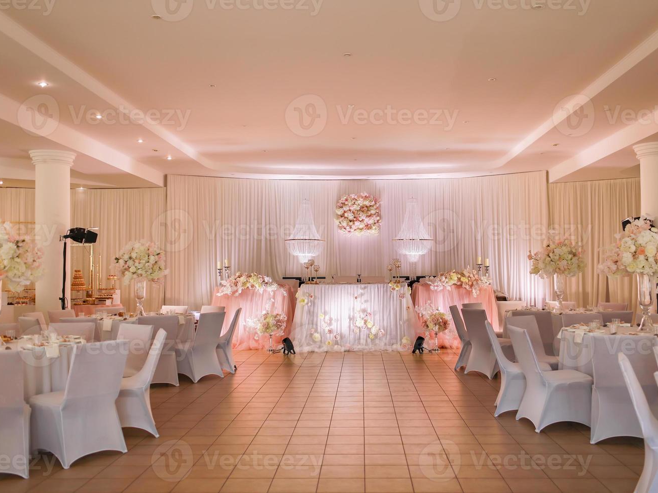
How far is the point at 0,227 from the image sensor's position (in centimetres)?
473

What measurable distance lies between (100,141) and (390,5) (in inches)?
235

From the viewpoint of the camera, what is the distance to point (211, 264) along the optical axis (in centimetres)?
1228

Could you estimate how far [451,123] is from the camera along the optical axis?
8.55 m

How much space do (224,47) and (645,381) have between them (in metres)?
4.79

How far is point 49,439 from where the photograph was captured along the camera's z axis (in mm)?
4295

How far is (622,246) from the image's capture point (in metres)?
5.10

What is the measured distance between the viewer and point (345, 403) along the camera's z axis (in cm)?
611

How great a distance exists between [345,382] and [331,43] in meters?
4.06

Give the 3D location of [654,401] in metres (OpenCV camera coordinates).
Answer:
(2.63, 1.26, 4.50)

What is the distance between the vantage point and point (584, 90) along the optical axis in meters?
6.85

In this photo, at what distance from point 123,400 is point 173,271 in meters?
7.21

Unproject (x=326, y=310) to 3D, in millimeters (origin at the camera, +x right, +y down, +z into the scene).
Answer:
(-42, 1097, 9628)

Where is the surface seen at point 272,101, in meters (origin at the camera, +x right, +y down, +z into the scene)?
(-0.75, -1.90, 7.42)

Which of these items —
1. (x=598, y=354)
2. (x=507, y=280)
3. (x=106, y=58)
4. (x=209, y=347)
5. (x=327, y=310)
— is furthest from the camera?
(x=507, y=280)

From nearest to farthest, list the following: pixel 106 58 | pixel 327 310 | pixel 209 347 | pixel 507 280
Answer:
pixel 106 58
pixel 209 347
pixel 327 310
pixel 507 280

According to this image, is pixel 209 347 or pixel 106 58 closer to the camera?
pixel 106 58

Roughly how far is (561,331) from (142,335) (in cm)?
407

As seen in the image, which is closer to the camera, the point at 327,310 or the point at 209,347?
the point at 209,347

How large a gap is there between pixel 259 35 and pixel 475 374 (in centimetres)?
512

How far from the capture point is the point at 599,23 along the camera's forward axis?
16.3 ft

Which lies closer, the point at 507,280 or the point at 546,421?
the point at 546,421

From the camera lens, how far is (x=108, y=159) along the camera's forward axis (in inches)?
372
